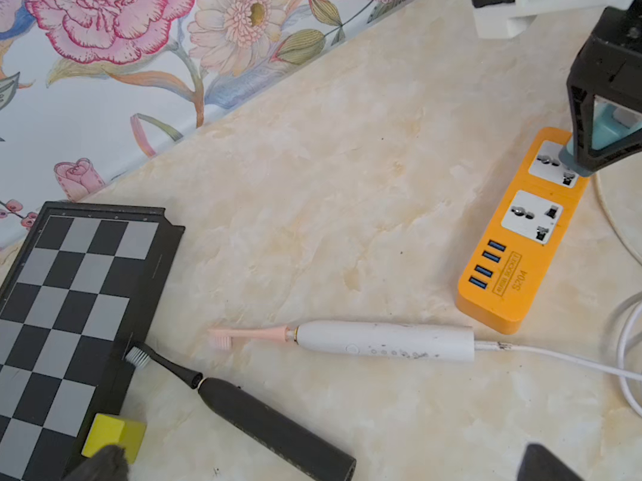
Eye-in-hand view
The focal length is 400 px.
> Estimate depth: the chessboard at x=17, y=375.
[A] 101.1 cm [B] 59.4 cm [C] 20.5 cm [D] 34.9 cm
D
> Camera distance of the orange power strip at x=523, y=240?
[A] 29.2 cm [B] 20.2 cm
A
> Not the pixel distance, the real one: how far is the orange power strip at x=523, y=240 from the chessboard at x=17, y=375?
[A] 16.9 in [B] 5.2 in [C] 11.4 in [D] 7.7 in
A
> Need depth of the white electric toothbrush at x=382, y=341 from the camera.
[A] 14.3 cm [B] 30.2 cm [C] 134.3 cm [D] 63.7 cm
B
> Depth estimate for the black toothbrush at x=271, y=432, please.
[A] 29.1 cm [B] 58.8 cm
A
